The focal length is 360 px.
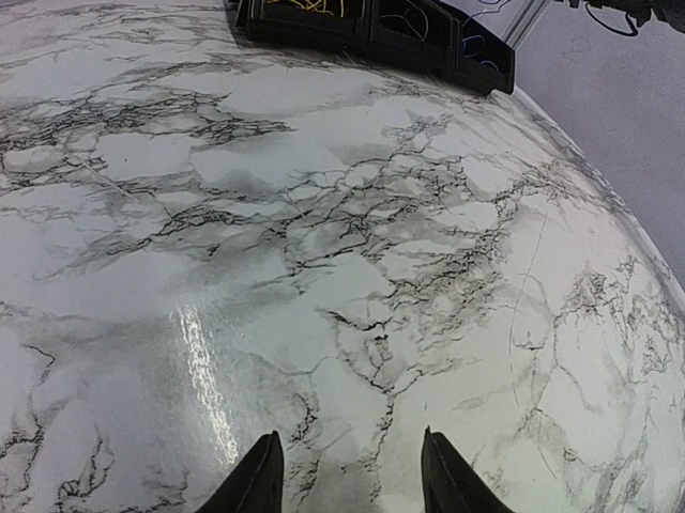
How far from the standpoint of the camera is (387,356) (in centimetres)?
15.6

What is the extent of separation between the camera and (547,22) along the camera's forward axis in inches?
22.16

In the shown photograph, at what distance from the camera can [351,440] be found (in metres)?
0.127

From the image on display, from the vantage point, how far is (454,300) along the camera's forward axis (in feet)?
0.627

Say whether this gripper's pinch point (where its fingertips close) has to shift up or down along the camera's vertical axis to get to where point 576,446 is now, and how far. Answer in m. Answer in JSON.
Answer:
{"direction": "down", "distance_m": 0.053}

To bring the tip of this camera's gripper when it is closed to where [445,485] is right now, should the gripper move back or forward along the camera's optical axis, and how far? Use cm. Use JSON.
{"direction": "back", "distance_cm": 2.5}

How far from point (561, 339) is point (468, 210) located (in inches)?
4.42

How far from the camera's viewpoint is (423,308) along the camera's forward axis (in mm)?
179

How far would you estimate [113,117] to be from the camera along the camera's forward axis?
17.6 cm

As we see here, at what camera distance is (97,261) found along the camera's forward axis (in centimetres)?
12.7

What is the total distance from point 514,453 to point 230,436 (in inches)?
5.17

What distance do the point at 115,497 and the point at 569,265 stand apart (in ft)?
1.081

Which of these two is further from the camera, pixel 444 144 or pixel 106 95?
pixel 444 144

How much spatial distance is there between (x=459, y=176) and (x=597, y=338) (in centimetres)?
16.8

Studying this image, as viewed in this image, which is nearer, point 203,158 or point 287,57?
point 203,158

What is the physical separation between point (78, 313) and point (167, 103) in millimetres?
152

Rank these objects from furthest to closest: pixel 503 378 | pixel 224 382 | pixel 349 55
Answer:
pixel 349 55 > pixel 503 378 > pixel 224 382

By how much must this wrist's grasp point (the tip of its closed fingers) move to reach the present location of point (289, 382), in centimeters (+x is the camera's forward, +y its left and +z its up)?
(4.0, 2.4, 0.8)

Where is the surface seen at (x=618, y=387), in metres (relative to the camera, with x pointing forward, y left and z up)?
(0.206, -0.199, -0.092)

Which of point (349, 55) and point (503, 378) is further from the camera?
point (349, 55)

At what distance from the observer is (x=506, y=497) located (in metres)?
0.132

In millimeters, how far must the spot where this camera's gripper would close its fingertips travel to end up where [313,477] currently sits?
35

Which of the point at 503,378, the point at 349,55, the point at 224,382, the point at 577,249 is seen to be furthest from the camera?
the point at 349,55

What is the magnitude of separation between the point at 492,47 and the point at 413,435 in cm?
50.7

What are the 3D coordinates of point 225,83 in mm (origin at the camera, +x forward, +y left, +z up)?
(233, 91, 132)

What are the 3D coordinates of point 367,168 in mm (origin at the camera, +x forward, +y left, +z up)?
(231, -12, 62)

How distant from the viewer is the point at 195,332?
12.9 centimetres
